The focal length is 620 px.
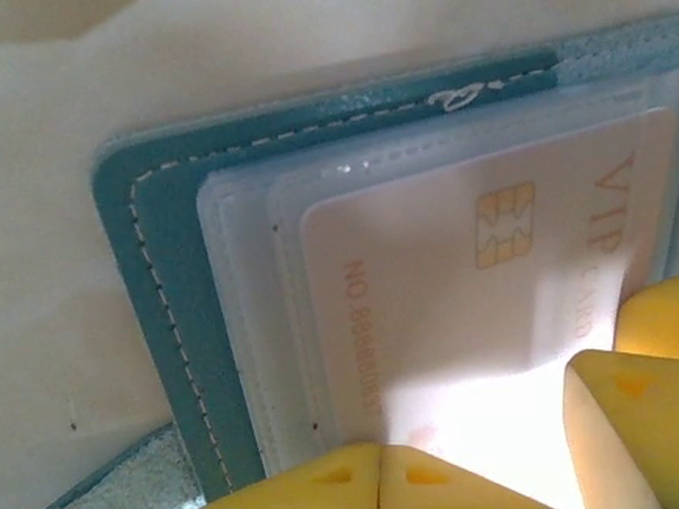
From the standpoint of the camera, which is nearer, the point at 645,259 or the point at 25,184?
the point at 25,184

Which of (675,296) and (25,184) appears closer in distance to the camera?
(25,184)

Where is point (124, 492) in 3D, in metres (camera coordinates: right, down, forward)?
(-0.029, 0.032, 0.085)

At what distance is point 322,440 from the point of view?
8.7cm

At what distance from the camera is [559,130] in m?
0.08

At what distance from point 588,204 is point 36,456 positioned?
82mm

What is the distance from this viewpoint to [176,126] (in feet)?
0.22

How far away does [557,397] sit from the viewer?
0.10m

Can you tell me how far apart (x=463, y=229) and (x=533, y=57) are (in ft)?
0.08

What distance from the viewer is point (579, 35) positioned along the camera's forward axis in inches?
3.16

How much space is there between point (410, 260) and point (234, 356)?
25 millimetres

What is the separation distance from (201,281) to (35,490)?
4.1cm

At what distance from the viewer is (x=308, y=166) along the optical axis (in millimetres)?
68

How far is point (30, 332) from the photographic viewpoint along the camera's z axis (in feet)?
0.24

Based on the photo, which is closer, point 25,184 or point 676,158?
point 25,184

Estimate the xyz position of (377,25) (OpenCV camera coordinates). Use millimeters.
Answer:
(4, -26, 70)

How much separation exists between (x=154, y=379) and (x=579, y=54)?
0.232ft

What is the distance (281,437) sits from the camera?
8.5cm

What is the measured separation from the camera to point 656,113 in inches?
3.26

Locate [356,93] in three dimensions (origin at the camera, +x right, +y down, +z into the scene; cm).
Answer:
(0.2, -1.9, 7.2)

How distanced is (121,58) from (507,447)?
8.3 cm
